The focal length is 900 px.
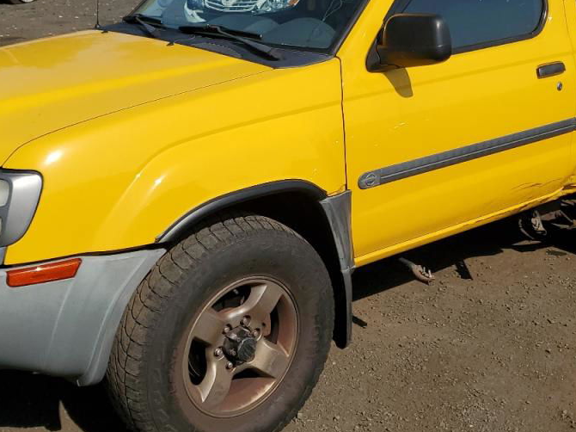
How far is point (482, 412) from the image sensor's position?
3.72 m

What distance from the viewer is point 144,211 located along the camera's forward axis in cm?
288

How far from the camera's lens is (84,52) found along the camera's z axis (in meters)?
3.84

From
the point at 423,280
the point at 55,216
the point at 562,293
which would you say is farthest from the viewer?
the point at 562,293

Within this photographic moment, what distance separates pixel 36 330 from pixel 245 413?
0.91 meters

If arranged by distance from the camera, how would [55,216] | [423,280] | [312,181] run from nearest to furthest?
[55,216] → [312,181] → [423,280]

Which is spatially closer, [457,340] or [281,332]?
[281,332]

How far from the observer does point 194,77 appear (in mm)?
3298

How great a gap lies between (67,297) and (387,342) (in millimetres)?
1903

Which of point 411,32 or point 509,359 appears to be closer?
point 411,32

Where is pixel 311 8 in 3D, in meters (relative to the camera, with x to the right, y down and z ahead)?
(0.10, -0.86, 3.72)

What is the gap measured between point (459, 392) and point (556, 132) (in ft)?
4.20

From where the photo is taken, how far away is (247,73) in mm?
3315

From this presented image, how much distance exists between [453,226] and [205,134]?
4.93 feet

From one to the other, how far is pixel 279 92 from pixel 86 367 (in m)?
1.16

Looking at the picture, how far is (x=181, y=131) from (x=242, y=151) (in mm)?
228

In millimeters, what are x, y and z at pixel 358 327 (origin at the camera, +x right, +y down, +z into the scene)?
(346, 541, 4426)

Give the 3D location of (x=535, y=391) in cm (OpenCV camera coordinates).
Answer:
(106, 75, 389)

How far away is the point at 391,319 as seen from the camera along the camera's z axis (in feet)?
14.8

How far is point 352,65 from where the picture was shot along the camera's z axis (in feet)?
11.2

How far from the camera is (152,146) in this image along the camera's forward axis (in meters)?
2.92

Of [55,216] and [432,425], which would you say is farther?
[432,425]

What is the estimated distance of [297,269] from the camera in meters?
3.31
